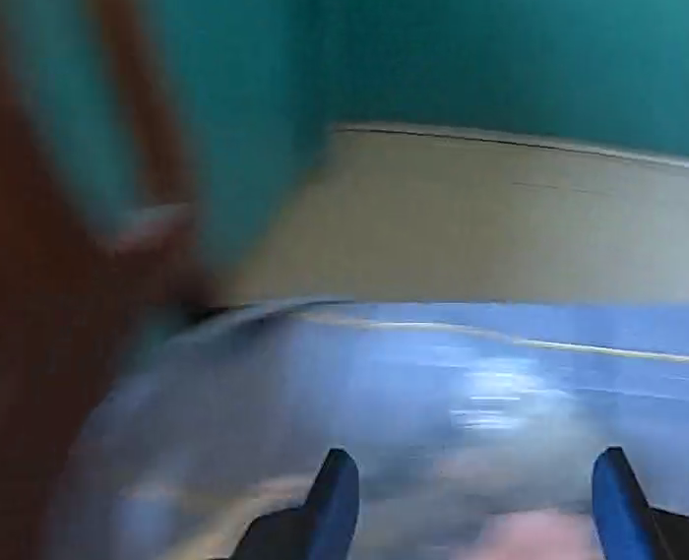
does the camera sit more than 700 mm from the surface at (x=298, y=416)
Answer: no
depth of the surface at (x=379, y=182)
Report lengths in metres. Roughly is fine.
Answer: roughly 1.53 m
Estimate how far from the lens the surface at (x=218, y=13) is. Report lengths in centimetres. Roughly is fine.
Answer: roughly 92 cm
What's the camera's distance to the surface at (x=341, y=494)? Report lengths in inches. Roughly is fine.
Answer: roughly 4 in
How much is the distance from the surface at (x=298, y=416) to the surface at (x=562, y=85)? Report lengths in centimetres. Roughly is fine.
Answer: roughly 154 cm
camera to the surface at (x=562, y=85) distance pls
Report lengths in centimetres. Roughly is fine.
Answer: roughly 158 cm
